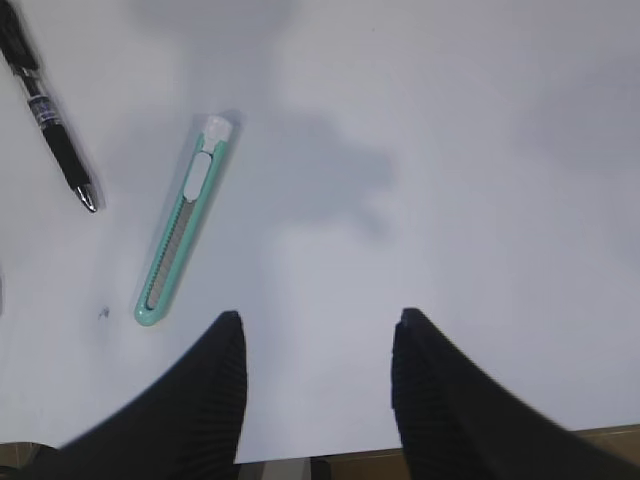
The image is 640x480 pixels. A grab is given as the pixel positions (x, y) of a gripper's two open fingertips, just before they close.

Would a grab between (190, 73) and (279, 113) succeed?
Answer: No

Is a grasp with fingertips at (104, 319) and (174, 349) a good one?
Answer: No

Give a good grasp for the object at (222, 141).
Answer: [[153, 209], [216, 233]]

